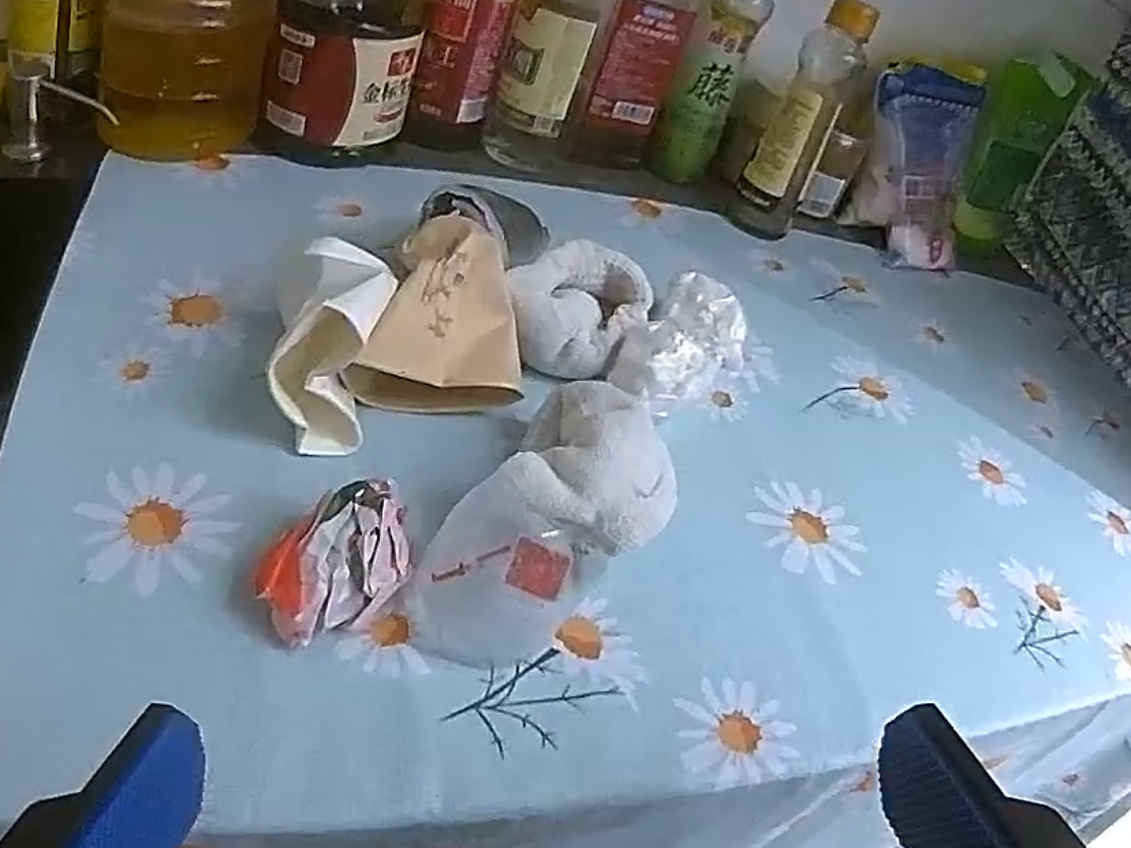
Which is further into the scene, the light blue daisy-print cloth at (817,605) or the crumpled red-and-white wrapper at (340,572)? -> the light blue daisy-print cloth
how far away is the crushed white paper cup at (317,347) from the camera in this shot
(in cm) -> 31.8 centimetres
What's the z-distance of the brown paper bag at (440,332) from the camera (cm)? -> 36.5 centimetres
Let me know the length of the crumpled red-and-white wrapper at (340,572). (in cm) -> 6.3 centimetres
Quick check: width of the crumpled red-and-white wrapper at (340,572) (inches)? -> 1.7 inches
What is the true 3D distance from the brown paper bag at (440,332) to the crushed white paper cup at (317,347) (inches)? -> 2.5 inches
